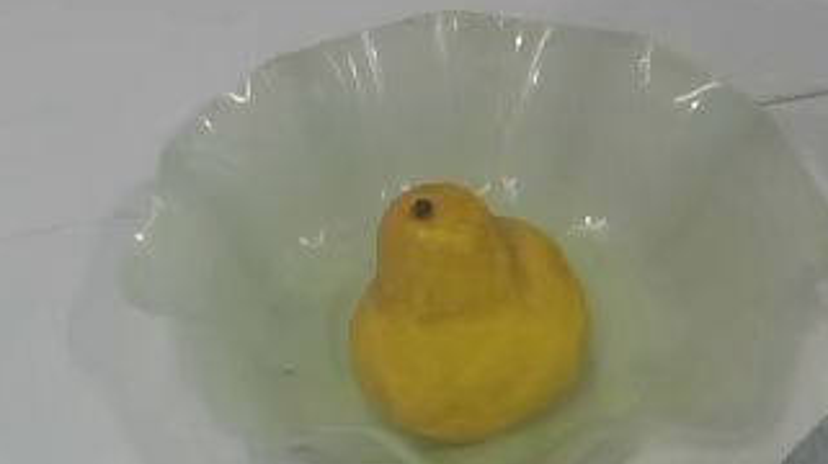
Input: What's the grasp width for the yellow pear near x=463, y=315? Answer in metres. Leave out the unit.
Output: 0.069
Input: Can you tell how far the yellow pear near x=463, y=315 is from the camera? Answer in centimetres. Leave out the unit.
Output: 36.8
